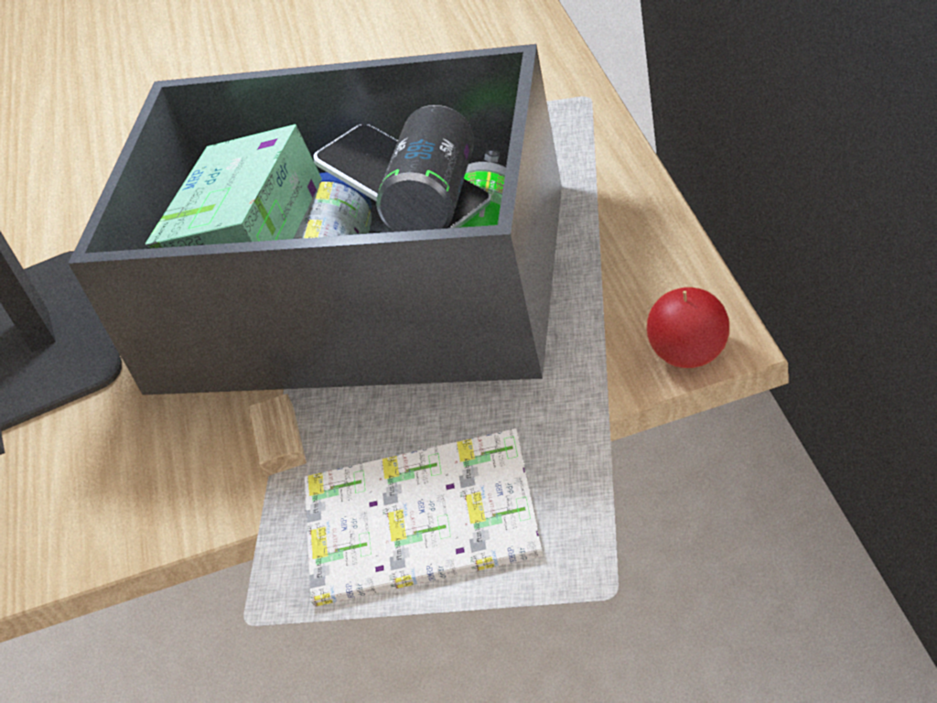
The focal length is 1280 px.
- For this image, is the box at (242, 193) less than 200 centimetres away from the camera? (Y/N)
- Y
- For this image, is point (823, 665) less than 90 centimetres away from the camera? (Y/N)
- N
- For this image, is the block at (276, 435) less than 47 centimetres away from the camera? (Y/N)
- N
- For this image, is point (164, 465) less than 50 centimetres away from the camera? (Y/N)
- N
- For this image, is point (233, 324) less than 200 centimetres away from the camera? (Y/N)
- Y
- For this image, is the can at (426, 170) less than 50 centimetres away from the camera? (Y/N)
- N
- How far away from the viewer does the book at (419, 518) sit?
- Approx. 102.6 centimetres
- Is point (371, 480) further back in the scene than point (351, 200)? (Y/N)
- N
